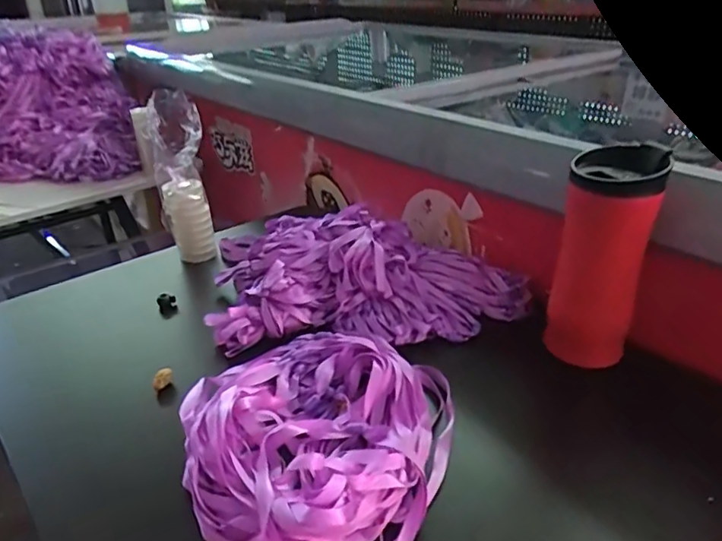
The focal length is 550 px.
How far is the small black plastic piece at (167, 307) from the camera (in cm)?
62.7
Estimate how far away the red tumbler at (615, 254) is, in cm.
48.7
